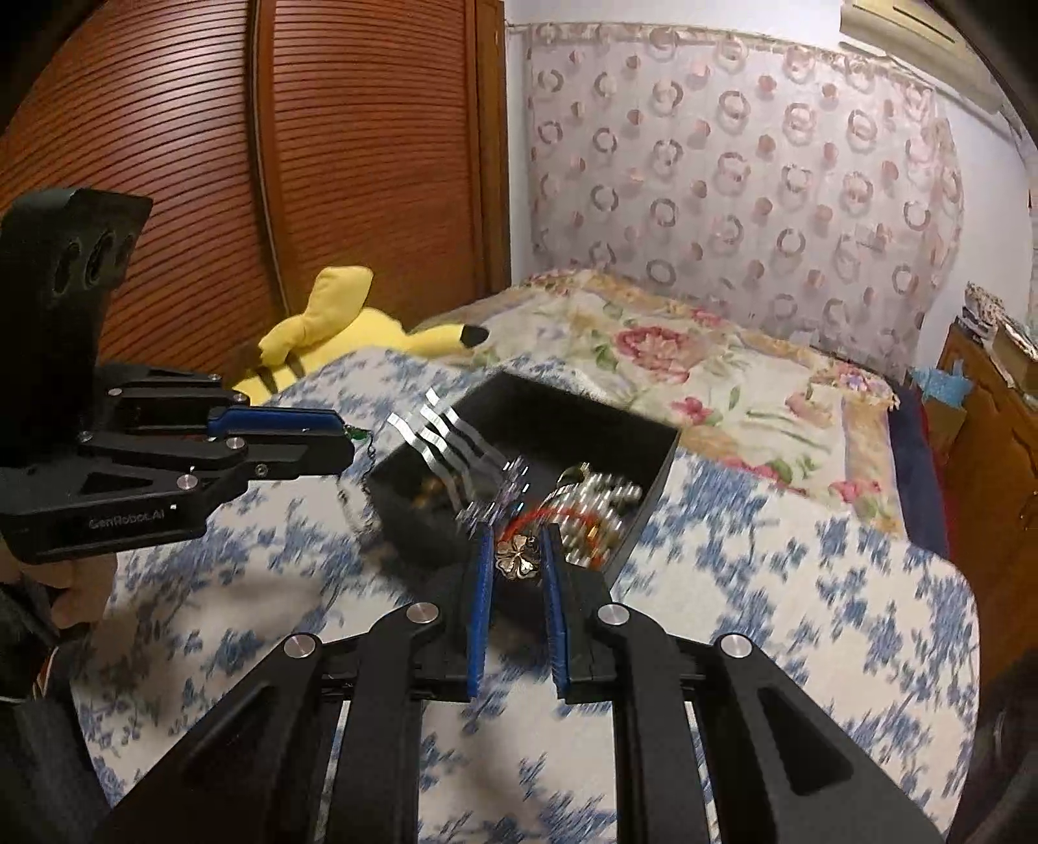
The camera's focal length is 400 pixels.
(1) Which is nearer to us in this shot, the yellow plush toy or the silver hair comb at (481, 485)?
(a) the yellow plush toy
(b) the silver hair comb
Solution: (b)
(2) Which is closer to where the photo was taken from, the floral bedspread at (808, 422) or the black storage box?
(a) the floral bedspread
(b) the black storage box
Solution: (b)
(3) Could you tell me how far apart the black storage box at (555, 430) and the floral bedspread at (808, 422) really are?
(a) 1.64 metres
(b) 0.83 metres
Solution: (b)
